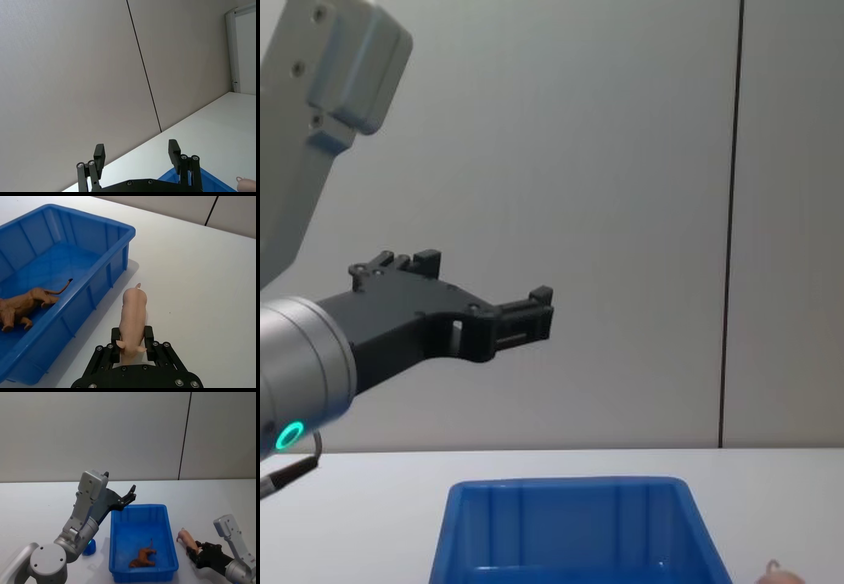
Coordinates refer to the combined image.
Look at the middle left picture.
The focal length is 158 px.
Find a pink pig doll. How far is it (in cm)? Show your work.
Position in the image: (133, 312)
Edge pixels: (119, 323), (145, 324)
Apparent size = sqrt((145 - 119)^2 + (324 - 323)^2) = 26 px
Actual size ≈ 2.8 cm
Distance from the camera = focal length * actual size / apparent size = 158 * 2.8 / 26 = 17.0 cm
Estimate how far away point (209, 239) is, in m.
0.355
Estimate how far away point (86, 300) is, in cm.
19.3
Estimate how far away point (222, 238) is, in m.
0.360
